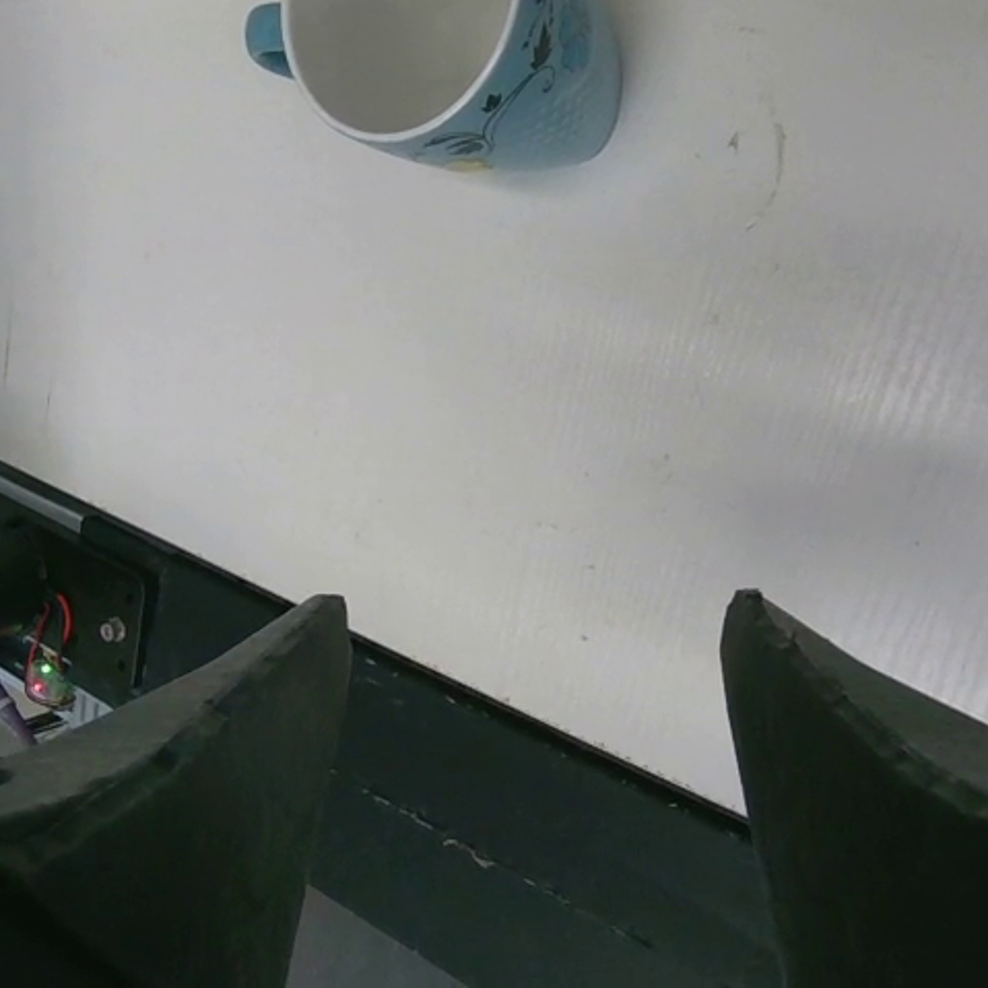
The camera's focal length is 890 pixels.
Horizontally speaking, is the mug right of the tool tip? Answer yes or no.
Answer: No
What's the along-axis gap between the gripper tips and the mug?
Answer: About 0.239 m
